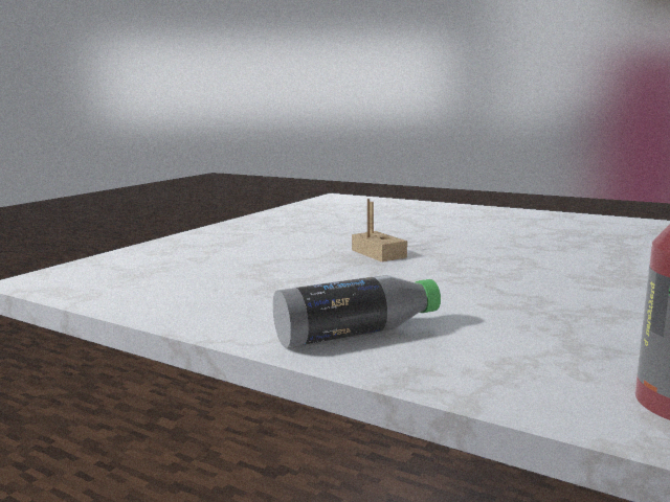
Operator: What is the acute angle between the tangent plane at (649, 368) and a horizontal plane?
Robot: about 90 degrees
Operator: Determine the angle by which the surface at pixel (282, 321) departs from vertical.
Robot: about 0 degrees
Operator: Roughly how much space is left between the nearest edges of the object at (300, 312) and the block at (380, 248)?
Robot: about 19.4 centimetres
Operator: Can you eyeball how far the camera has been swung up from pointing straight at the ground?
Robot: about 76 degrees
